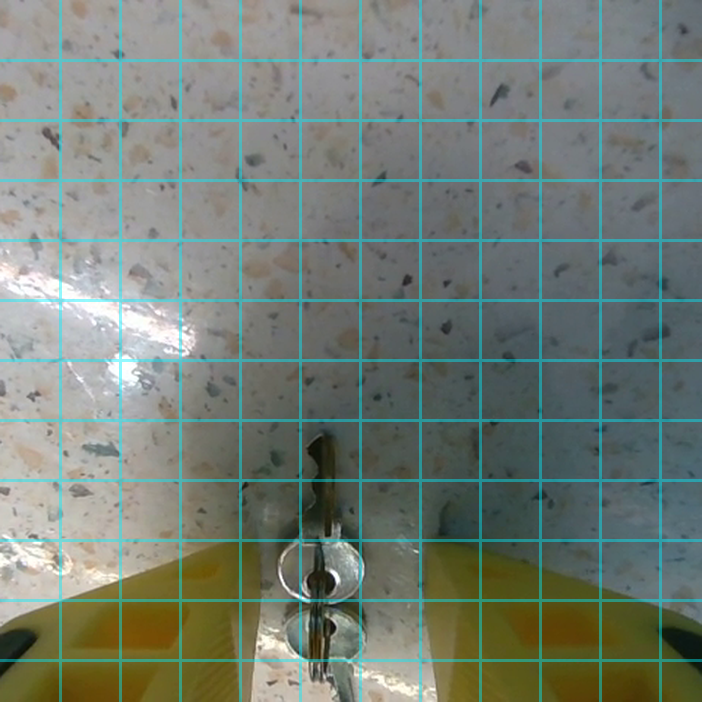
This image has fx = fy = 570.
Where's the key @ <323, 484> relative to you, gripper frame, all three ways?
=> 0.003 metres left / 0.016 metres up / 0.002 metres forward
